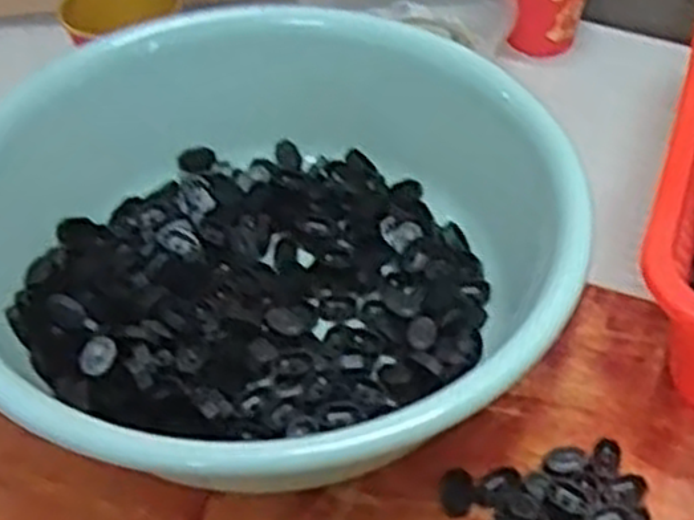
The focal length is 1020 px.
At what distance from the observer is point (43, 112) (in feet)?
1.790

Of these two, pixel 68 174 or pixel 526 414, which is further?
pixel 68 174

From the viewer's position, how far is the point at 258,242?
578 mm

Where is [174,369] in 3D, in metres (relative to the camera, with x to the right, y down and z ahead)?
(-0.084, 0.054, 0.513)

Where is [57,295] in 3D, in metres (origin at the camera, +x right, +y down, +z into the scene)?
(-0.145, 0.018, 0.531)

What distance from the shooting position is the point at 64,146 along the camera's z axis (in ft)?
1.857

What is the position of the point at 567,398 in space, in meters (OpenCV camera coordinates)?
(0.113, 0.071, 0.519)

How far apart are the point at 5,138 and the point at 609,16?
0.443 metres

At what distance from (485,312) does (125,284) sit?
0.187 metres

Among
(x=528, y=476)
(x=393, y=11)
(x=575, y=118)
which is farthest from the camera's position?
(x=393, y=11)

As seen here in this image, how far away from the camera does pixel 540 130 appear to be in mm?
491

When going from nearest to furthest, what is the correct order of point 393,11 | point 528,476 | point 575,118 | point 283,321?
point 528,476, point 283,321, point 575,118, point 393,11

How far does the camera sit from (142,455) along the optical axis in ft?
1.270

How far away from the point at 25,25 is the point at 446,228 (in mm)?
369

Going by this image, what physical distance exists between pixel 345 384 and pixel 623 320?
0.159 metres

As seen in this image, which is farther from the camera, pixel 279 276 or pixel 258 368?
pixel 279 276

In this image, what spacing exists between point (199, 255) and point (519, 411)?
19.4 centimetres

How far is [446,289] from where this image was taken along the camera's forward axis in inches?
21.44

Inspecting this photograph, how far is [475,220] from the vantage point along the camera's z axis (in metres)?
0.572

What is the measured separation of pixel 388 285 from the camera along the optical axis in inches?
22.09

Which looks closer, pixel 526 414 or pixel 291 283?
pixel 526 414

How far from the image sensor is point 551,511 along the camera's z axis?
46.3 centimetres

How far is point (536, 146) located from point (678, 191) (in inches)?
2.98
